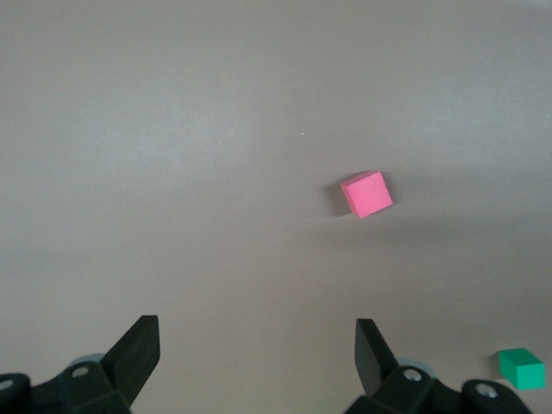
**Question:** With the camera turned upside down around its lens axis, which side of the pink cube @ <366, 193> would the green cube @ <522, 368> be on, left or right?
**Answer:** left

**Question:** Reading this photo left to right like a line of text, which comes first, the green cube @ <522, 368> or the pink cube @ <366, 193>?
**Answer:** the pink cube

